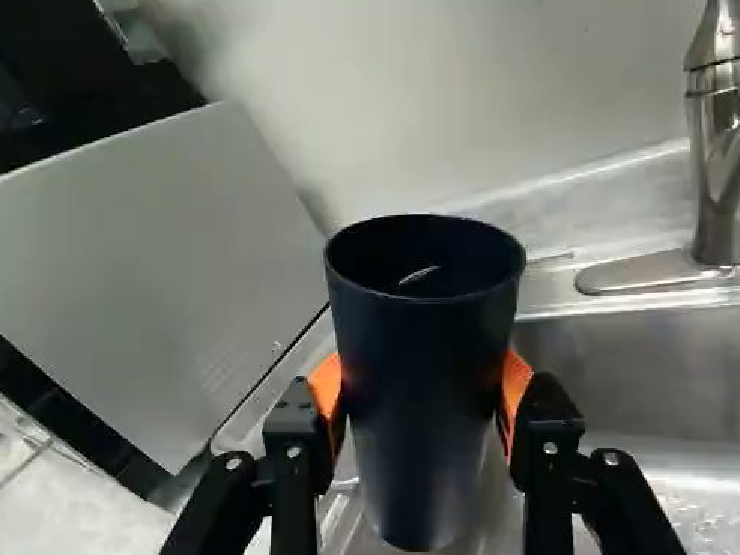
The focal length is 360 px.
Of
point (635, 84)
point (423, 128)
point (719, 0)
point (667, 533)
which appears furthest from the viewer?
point (423, 128)

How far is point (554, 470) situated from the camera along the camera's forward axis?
0.348 ft

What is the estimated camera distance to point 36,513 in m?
0.577

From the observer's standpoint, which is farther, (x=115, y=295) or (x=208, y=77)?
(x=208, y=77)

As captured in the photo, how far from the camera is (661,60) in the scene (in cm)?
31.6

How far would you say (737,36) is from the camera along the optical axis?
209mm

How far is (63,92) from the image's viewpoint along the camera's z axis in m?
0.381

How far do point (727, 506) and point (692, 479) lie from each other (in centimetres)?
3.3

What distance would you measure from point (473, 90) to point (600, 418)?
0.404m

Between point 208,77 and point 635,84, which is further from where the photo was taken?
point 208,77

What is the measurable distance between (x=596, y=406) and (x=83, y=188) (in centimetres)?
55.2

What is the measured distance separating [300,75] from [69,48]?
0.780ft

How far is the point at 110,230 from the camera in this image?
1.211ft

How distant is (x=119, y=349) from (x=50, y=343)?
0.049 metres

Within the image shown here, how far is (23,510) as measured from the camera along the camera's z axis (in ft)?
1.977

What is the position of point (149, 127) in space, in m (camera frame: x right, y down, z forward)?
(-0.225, -0.154, 0.410)

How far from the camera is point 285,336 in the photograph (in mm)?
493

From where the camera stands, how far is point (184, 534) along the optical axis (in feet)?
0.334

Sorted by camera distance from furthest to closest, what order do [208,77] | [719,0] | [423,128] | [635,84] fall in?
[208,77] > [423,128] > [635,84] > [719,0]

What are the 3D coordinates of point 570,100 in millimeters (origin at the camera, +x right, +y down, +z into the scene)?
(216, -192, 371)

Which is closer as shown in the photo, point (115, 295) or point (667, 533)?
point (667, 533)

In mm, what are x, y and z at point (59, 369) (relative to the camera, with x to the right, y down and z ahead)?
(-254, 77, 324)

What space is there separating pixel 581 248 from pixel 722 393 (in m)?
0.204
